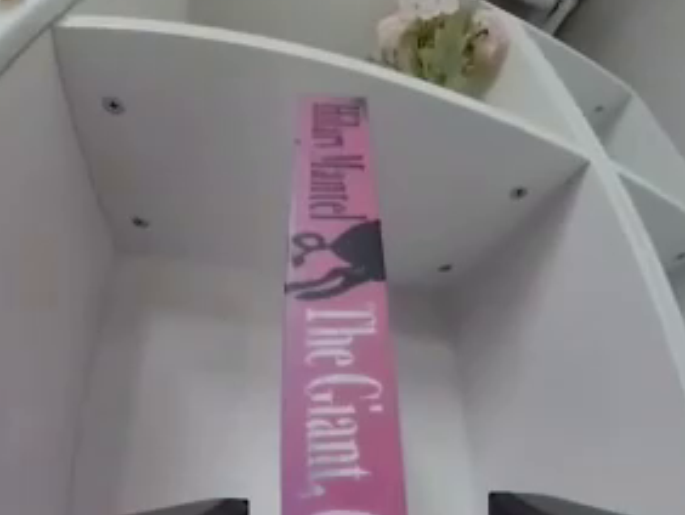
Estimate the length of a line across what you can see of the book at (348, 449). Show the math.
True size ≈ 2.7 cm
Endpoints: (281, 455), (402, 445)
Size in the image = sqrt((402 - 281)^2 + (455 - 445)^2) = 121 px
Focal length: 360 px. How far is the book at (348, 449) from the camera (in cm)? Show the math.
Distance from the camera = focal length * true size / size in the image = 360 * 2.7 / 121 = 8.0 cm
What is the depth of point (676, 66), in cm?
67.6
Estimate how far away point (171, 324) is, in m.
0.345
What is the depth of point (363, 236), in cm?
10.4
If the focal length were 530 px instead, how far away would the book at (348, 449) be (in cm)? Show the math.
Distance from the camera = focal length * true size / size in the image = 530 * 2.7 / 121 = 11.8 cm
